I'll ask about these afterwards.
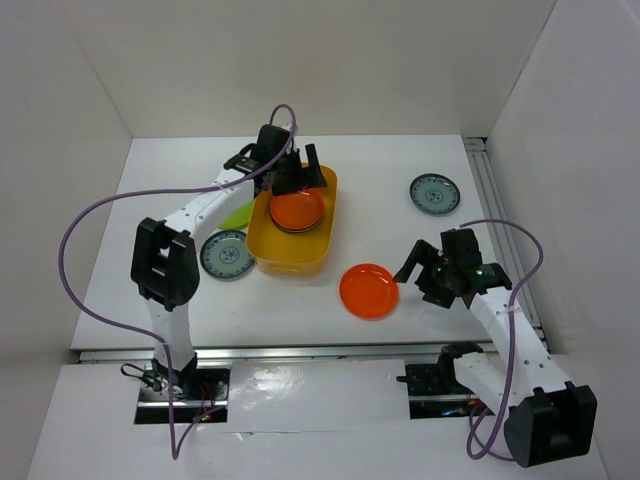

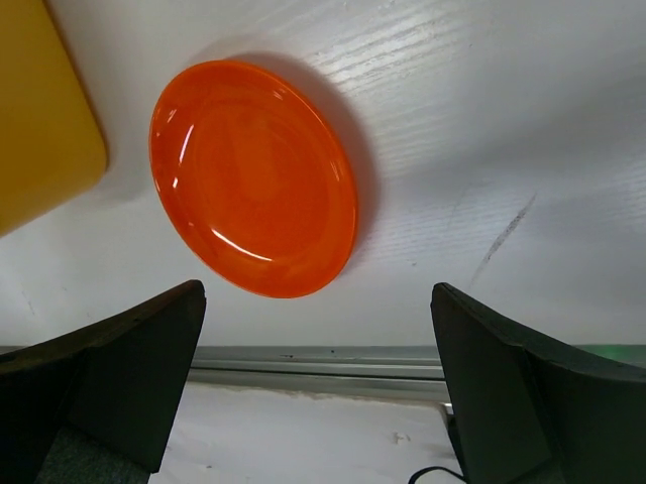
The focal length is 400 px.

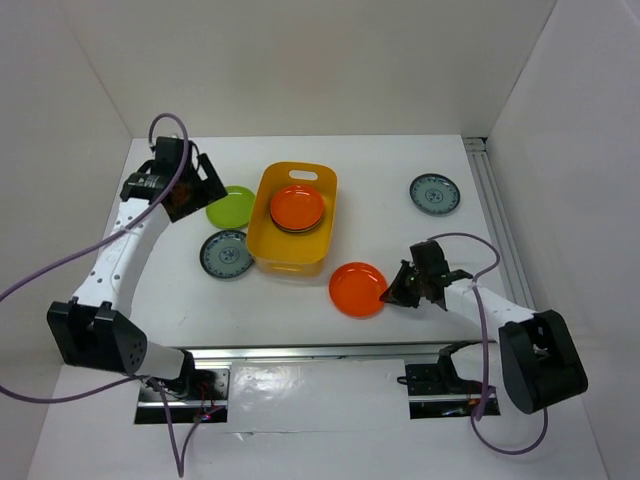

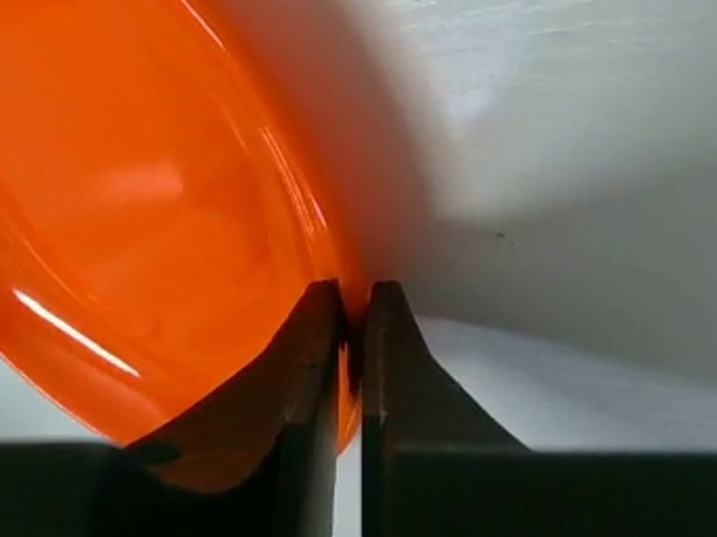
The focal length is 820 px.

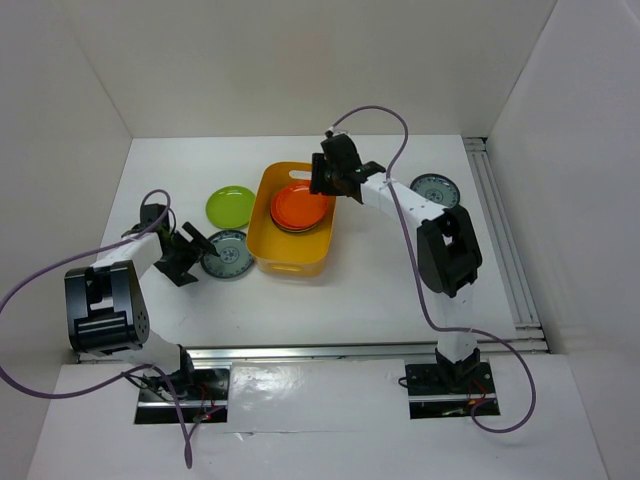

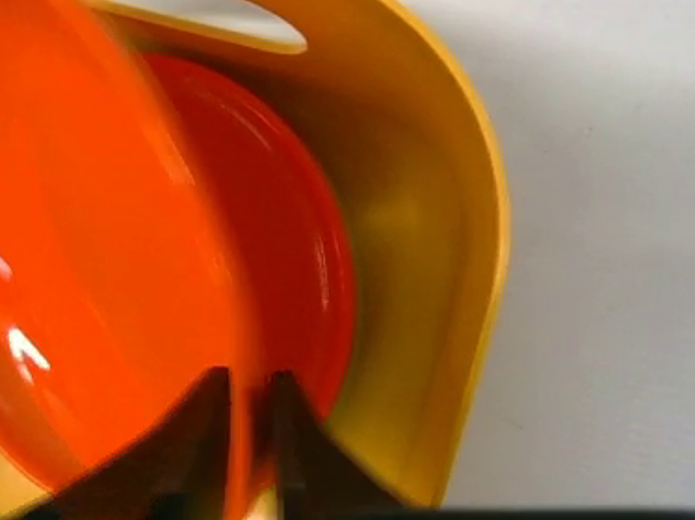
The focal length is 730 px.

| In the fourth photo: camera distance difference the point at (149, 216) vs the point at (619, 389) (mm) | 38 |
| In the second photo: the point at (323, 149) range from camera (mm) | 208 |
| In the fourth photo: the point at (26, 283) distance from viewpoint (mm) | 212 |
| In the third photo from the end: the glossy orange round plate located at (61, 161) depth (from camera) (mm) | 176 |
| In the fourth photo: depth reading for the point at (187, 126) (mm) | 146 |
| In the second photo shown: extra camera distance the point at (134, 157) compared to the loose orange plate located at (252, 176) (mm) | 49 |
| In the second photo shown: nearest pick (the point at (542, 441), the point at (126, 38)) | point at (542, 441) |
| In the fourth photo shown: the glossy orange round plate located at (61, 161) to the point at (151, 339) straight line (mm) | 48 |
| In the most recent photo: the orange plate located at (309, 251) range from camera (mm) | 204 |
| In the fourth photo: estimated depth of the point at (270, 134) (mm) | 131 |
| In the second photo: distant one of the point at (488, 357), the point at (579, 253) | point at (579, 253) |
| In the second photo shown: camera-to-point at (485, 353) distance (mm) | 96 |
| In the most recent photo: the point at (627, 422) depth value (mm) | 236 |
